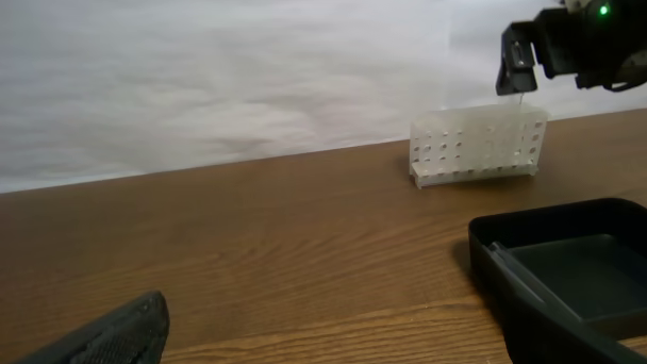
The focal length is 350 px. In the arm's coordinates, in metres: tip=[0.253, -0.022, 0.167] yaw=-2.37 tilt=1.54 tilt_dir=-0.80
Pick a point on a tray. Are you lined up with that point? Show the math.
Tray: pixel (580, 264)
Going straight down, the gripper lands: below the image
Offset right in the image ≈ 0.221 m
Offset up in the image ≈ 0.210 m
Image right, in the arm's axes = (cos(yaw), sin(yaw)) = (cos(-2.37), sin(-2.37)) = (-0.717, -0.697)
Image up, in the arm's axes = (-sin(yaw), cos(yaw)) = (0.697, -0.717)
Move = offset right · image right + offset up · image up = 0.221 · (-0.717, -0.697) + 0.210 · (0.697, -0.717) = (-0.012, -0.305) m
Goal = tip + move = (0.253, -0.022) + (-0.012, -0.305) = (0.241, -0.327) m
Distance to move = √((-0.012)² + (-0.305)²) = 0.305 m
Lined up (within 0.02 m)? 0.305 ≥ 0.02, so no
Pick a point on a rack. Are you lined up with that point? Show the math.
Rack: pixel (480, 148)
Going straight down, the gripper lands: below the image
Offset right in the image ≈ 0.170 m
Offset up in the image ≈ 0.386 m
Image right, in the arm's axes = (cos(yaw), sin(yaw)) = (cos(-2.37), sin(-2.37)) = (-0.717, -0.697)
Image up, in the arm's axes = (-sin(yaw), cos(yaw)) = (0.697, -0.717)
Move = offset right · image right + offset up · image up = 0.170 · (-0.717, -0.697) + 0.386 · (0.697, -0.717) = (0.147, -0.395) m
Goal = tip + move = (0.253, -0.022) + (0.147, -0.395) = (0.400, -0.417) m
Distance to move = √(0.147² + (-0.395)²) = 0.421 m
Lined up (within 0.02 m)? 0.421 ≥ 0.02, so no
